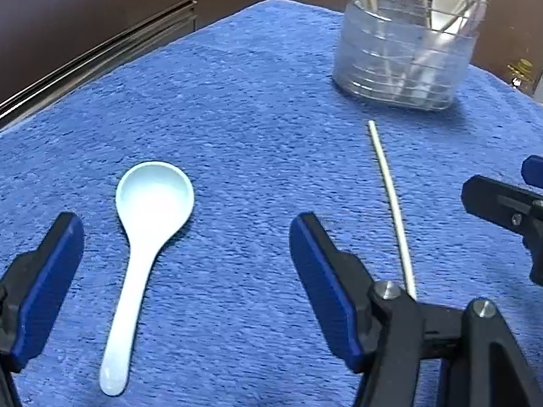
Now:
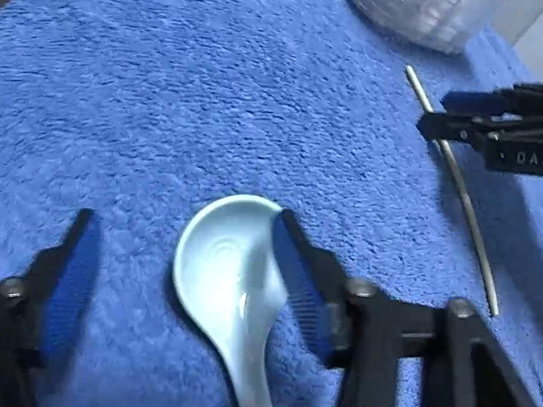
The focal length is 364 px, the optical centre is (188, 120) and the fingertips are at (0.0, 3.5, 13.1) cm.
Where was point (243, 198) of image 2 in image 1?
[179, 179]
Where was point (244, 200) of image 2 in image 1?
[179, 180]
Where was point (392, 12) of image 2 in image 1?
[362, 82]
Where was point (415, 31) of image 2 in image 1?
[387, 94]
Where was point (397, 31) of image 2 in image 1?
[371, 97]
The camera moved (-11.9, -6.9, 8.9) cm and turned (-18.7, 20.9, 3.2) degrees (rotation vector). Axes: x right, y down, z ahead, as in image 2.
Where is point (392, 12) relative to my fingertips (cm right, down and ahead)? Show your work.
In image 1: (362, 82)
Lens distortion: too large to triangulate
Depth by eye ≈ 24.2 cm
Right of the camera ≈ 15.8 cm
Down from the camera ≈ -8.4 cm
From the fingertips = (right, down, depth) - fingertips = (15.8, -8.4, 24.2) - (0.0, 3.5, 13.1) = (15.8, -11.9, 11.1) cm
Would the fingertips close on that exact spot? no
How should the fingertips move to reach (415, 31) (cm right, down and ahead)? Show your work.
In image 1: (387, 94)
Lens distortion: too large to triangulate
Depth by eye ≈ 24.5 cm
Right of the camera ≈ 18.2 cm
Down from the camera ≈ -7.2 cm
From the fingertips = (right, down, depth) - fingertips = (18.2, -7.2, 24.5) - (0.0, 3.5, 13.1) = (18.2, -10.7, 11.4) cm
Would the fingertips close on that exact spot? no
